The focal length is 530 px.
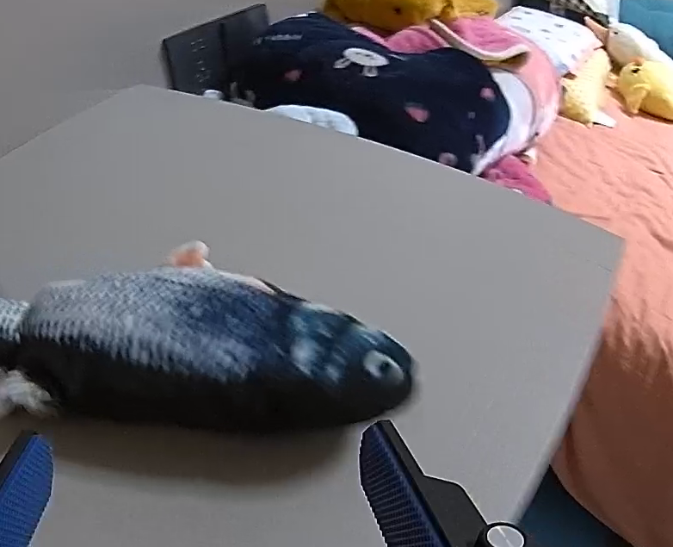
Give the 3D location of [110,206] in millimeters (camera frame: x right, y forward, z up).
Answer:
(-160, 352, 50)

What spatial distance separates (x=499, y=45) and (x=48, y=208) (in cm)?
68.2

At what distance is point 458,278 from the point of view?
0.294 m

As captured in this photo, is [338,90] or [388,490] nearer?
[388,490]

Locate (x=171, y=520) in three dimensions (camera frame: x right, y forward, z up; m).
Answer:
(-0.062, 0.187, -0.099)

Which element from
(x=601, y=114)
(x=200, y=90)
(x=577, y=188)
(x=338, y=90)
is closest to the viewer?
(x=338, y=90)

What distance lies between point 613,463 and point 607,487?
0.050 m

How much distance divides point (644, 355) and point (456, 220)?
0.511m

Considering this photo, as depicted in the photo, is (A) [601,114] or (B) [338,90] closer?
(B) [338,90]

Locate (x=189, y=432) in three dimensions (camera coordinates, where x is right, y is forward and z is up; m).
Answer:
(-0.063, 0.219, -0.070)

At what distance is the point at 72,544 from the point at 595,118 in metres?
1.255

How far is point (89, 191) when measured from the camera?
1.209ft

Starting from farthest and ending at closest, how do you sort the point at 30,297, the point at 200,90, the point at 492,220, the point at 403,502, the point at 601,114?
the point at 601,114
the point at 200,90
the point at 492,220
the point at 30,297
the point at 403,502

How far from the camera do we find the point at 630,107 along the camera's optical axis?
1149mm

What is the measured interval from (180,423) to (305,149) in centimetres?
26.5

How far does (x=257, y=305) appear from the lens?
0.199 meters

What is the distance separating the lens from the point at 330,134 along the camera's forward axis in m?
0.420

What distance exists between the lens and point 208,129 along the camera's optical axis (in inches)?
17.11

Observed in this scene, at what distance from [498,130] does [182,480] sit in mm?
480

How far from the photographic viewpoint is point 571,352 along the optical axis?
10.06 inches

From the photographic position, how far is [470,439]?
220 millimetres

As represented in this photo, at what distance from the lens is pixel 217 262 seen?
30.4 cm

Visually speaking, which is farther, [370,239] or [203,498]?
[370,239]
